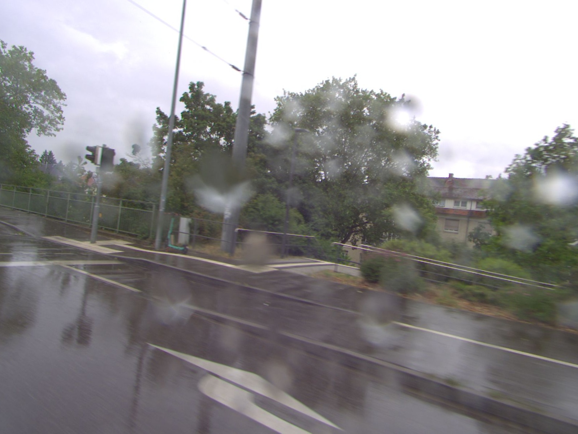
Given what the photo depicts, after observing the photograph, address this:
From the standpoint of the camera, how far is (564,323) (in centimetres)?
667

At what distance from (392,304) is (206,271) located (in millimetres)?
4465

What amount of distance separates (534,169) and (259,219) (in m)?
10.3

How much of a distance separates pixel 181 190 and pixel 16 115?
25.0 meters

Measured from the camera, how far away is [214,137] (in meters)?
25.6

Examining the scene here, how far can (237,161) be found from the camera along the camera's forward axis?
11.6 m

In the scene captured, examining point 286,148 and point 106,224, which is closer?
point 106,224

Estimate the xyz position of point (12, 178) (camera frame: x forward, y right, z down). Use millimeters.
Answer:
(32524, -24671, -3331)

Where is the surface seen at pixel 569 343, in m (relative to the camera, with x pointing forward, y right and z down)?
(6.68, 5.40, 2.34)

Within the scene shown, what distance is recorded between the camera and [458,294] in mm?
8038

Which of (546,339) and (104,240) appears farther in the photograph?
(104,240)

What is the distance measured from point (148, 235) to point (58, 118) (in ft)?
91.1

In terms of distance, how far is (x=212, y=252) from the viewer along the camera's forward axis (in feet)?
38.4

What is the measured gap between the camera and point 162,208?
12139 millimetres

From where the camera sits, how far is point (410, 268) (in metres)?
8.23

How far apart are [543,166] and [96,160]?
15.7 meters

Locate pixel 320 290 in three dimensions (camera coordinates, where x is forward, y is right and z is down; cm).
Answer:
(780, 70, 156)

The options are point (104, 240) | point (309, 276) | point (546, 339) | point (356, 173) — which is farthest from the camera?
point (356, 173)

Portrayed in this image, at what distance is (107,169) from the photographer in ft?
39.2

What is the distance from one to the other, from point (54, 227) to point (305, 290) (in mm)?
14698

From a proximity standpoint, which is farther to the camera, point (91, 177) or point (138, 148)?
point (138, 148)

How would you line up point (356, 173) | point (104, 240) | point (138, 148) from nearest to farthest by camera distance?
1. point (104, 240)
2. point (138, 148)
3. point (356, 173)

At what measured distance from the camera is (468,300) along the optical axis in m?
7.89
